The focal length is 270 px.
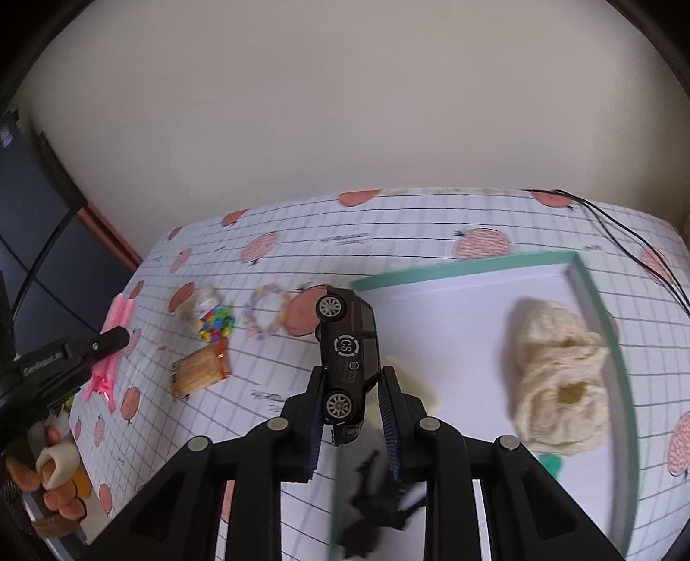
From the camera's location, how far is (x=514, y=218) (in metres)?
0.267

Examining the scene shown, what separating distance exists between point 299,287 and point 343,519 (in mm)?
253

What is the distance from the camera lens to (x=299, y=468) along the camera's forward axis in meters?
0.065

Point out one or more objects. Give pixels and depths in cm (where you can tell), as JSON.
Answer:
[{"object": "green-rimmed tray", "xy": [621, 370]}, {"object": "bead bracelet", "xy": [265, 314]}, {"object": "black toy car", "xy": [347, 358], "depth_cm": 11.2}]

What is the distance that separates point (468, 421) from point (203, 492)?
18.2 centimetres

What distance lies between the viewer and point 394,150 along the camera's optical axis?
1.180 feet

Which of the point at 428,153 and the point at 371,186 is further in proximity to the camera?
the point at 371,186

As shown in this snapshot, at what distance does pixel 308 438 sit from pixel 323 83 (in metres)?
0.438

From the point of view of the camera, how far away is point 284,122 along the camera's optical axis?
37.0cm

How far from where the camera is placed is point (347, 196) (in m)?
0.397

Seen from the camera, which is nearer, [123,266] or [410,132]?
[410,132]

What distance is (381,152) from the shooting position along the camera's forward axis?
14.50 inches

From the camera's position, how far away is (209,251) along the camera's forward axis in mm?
472

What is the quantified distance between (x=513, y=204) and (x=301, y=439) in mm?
350

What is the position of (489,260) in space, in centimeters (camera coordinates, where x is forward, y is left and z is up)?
(21.5, -12.7, 4.0)

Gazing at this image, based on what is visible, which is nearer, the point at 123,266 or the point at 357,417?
the point at 357,417

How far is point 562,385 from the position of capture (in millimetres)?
137

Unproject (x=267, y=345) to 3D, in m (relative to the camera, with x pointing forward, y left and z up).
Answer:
(0.283, 0.092, -0.046)
